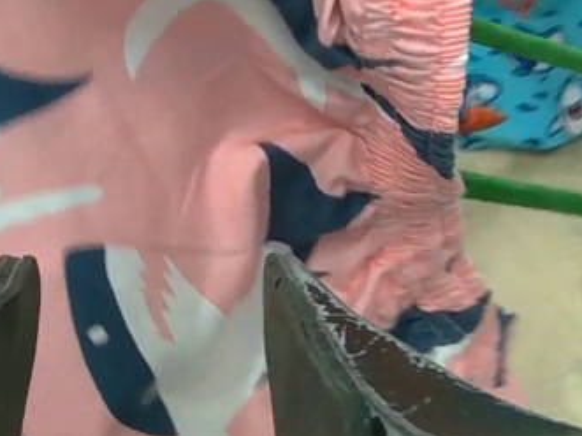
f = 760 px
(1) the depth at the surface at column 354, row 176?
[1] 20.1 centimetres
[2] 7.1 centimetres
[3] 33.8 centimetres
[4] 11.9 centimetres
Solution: [1] 20.1 centimetres
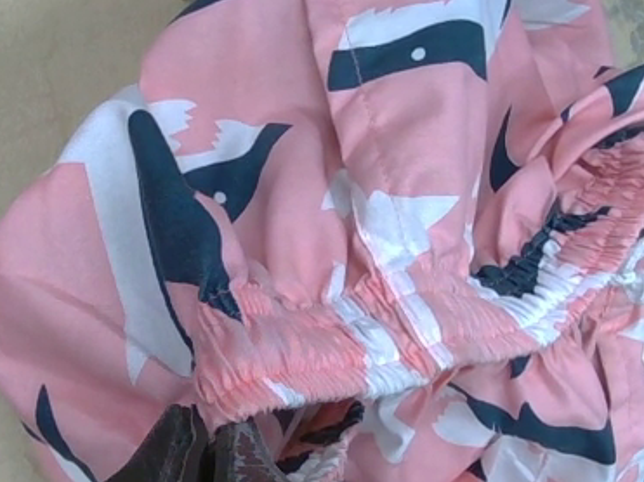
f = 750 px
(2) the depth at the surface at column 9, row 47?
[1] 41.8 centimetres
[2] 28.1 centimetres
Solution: [2] 28.1 centimetres
